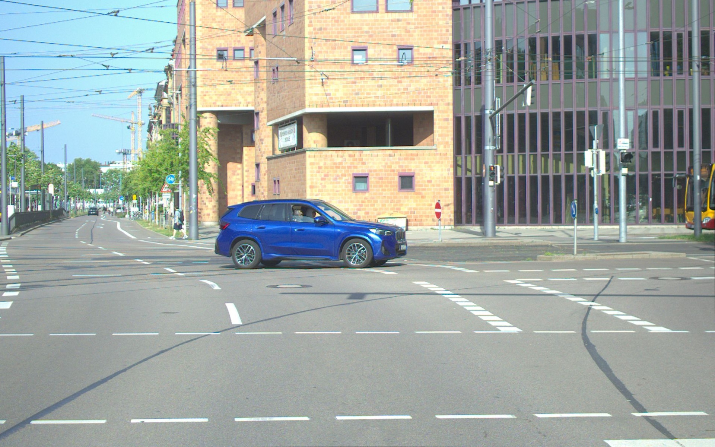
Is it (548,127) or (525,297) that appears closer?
(525,297)

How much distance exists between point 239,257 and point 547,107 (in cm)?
3771

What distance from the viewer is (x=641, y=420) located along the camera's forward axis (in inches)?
354

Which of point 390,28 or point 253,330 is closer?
point 253,330

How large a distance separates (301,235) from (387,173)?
37.9 metres

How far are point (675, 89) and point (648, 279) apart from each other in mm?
40671

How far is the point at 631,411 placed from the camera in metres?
9.41

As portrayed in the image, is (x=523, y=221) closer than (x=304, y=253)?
No

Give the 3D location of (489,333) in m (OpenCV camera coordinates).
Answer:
(1.61, 1.35, 15.23)

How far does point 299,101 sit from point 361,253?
4421cm

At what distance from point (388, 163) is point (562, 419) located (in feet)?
191

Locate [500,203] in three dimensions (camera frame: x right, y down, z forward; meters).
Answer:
(6.71, -0.71, 58.79)

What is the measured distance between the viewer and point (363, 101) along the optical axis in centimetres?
6706

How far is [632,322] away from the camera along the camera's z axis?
1653 centimetres

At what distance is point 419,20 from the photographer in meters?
66.8

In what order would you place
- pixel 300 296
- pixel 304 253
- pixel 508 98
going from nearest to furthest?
pixel 300 296 < pixel 304 253 < pixel 508 98

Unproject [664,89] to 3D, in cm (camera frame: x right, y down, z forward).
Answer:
(1529, -637, 6313)

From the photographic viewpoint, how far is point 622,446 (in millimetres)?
8044

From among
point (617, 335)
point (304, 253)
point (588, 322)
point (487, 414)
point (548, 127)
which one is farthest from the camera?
point (548, 127)

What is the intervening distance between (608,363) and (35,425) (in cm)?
585

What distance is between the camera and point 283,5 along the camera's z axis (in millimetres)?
77242

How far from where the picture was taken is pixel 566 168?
223ft

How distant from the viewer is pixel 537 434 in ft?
27.9
